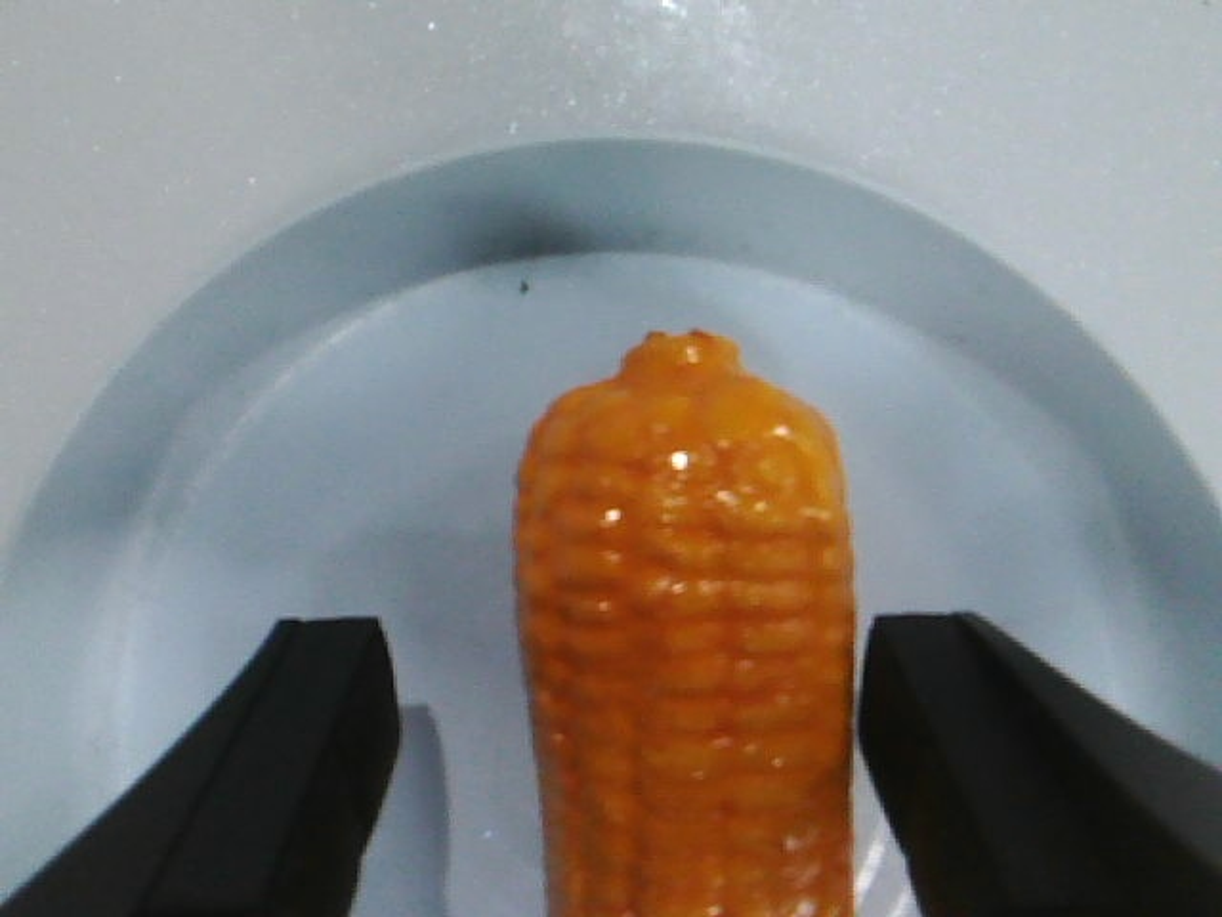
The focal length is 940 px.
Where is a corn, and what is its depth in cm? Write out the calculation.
Location: (684, 558)
Edges: (520, 623), (852, 623)
Size in the image = 852 - 520 = 332 px
Actual size ~ 3.9 cm
Distance from the camera = focal length * actual size / size in the image = 940 * 3.9 / 332 = 11.0 cm
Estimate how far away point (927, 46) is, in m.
0.148
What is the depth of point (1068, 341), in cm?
13.4
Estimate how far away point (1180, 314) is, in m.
0.144
